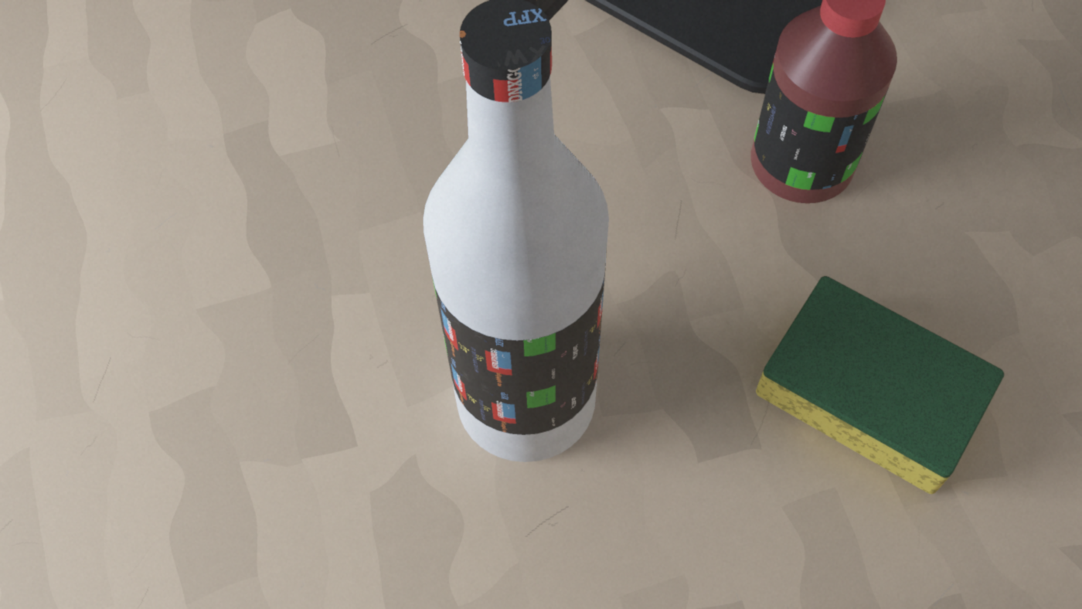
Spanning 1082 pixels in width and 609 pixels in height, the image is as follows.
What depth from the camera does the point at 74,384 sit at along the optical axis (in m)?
0.662

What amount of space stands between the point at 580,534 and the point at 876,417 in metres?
0.164

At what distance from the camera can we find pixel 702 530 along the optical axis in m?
0.620

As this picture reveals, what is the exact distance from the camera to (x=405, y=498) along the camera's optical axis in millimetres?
630

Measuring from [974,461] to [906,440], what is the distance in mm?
55

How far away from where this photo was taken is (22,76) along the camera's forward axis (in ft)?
2.496

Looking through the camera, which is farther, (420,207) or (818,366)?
(420,207)

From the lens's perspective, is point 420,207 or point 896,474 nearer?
point 896,474

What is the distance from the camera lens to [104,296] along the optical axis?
687 millimetres

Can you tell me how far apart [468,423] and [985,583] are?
275 mm

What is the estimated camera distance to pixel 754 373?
66.1 cm

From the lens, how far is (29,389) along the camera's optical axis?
0.661 meters

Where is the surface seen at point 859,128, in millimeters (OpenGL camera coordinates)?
(173, 95, -650)

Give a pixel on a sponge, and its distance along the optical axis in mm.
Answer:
(879, 384), 622 mm

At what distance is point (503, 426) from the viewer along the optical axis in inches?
23.47

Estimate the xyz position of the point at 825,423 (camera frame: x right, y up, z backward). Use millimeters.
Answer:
(150, -62, -631)

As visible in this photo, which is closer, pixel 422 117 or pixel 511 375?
pixel 511 375

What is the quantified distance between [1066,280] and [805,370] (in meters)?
0.179
